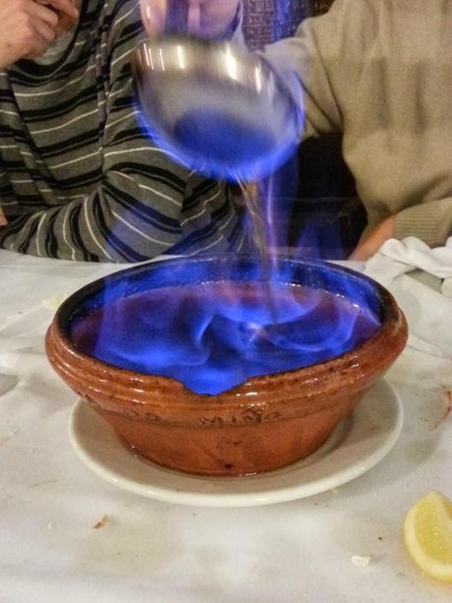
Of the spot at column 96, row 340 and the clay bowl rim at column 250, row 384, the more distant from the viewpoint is the spot at column 96, row 340.
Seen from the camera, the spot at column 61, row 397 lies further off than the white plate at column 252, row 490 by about 16.3 centimeters.
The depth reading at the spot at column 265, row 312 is 86.8 centimeters.
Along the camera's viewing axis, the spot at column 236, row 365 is 77.2 centimeters out.
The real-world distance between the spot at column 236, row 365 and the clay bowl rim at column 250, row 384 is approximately 7.0 centimeters.
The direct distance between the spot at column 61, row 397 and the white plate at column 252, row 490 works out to 22.5 centimeters.
